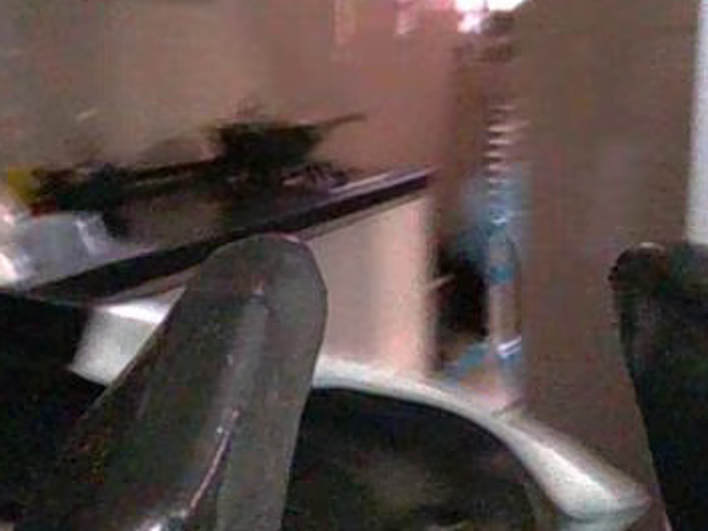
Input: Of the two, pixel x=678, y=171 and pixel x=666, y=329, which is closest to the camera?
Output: pixel x=666, y=329
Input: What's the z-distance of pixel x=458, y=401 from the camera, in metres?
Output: 0.373 m
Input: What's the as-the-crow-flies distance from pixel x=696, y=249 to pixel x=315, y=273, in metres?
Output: 0.045 m
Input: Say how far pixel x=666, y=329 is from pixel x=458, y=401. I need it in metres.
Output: 0.290 m
